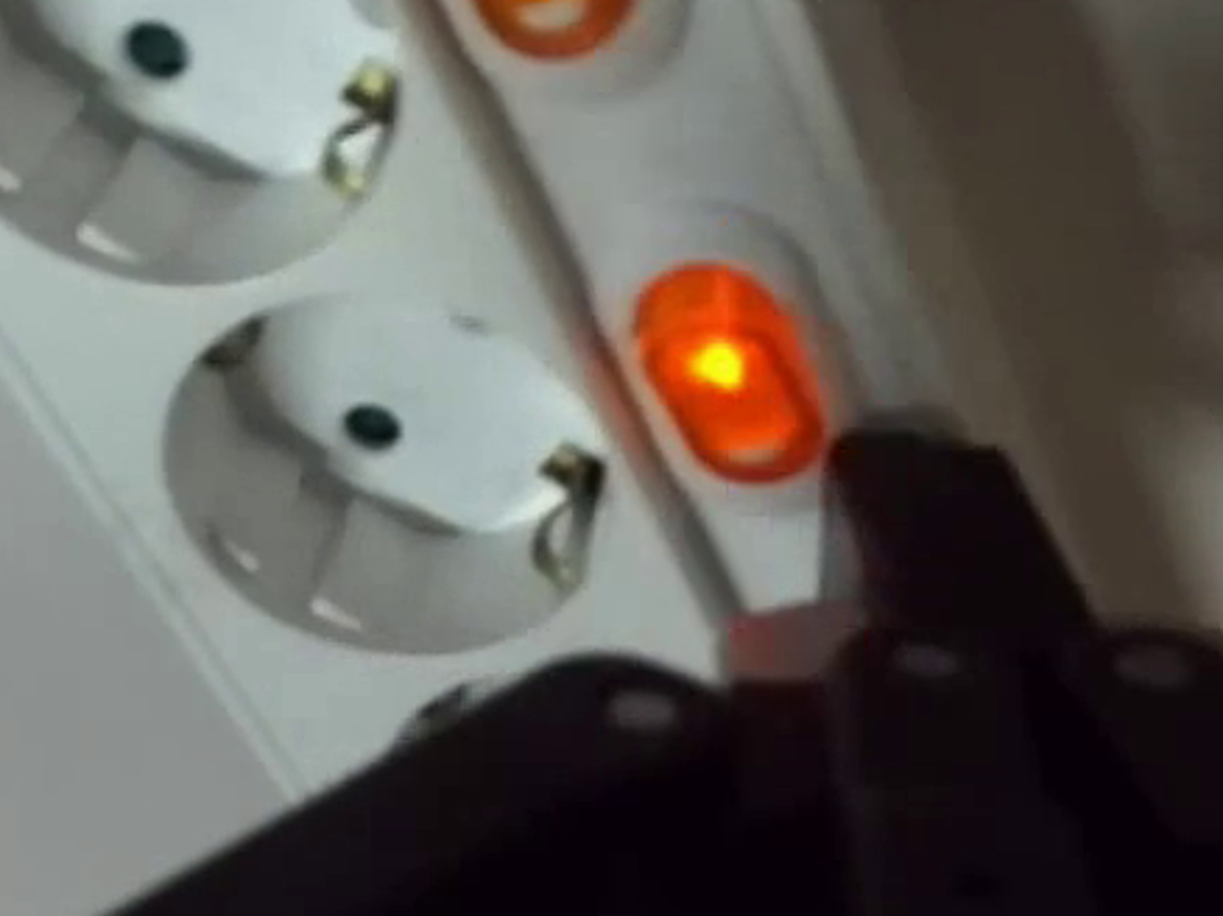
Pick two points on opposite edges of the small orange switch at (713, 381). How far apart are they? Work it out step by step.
Physical span ≈ 1.3 cm
Edges: (659, 405), (806, 343)
Span in pixels = √((806 - 659)² + (405 - 343)²) = 160 px
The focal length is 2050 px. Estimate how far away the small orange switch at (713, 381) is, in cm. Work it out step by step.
Distance from the camera = focal length × physical span / span in pixels = 2050 × 1.3 / 160 = 16.7 cm
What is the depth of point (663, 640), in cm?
18.8
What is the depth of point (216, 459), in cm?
18.6
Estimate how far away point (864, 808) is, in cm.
10.5
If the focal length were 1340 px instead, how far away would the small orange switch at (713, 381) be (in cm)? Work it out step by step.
Distance from the camera = focal length × physical span / span in pixels = 1340 × 1.3 / 160 = 10.9 cm
